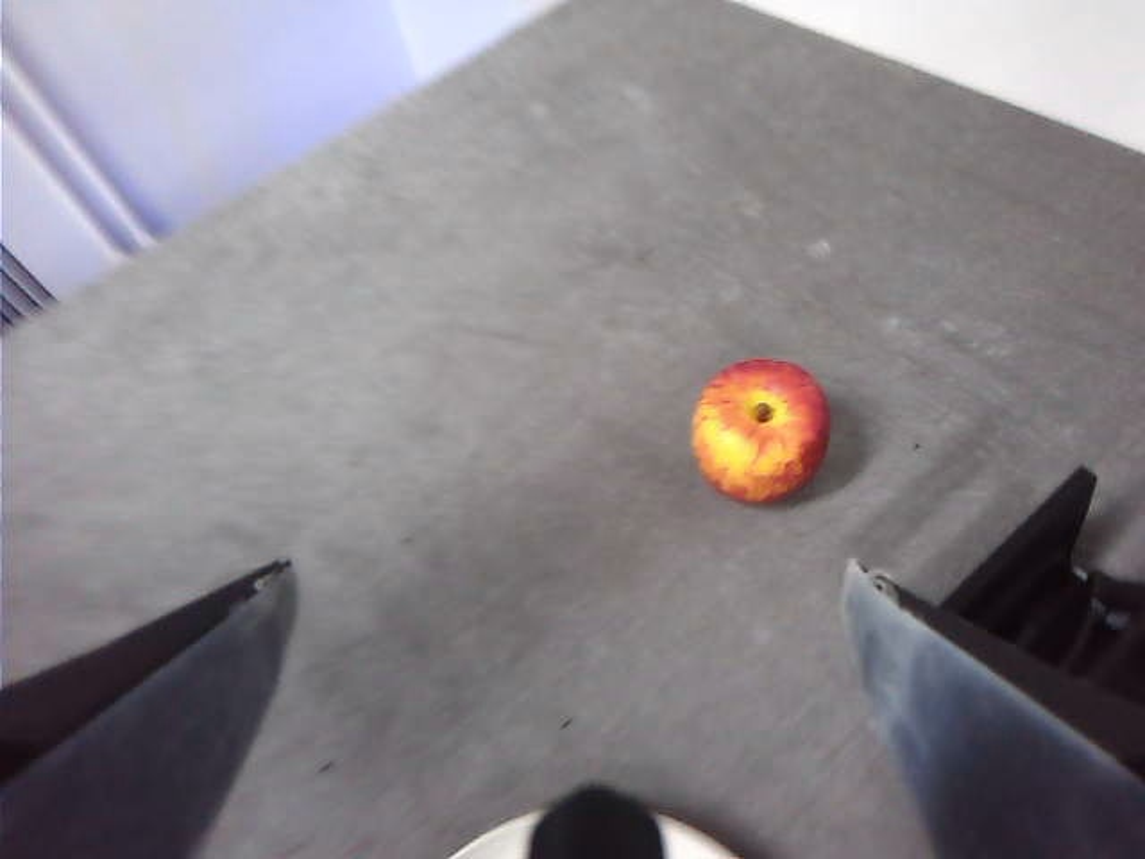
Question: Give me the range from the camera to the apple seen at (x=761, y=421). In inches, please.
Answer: About 15.6 inches.

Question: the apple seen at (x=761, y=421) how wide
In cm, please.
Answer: I'd put it at 6.6 centimeters.

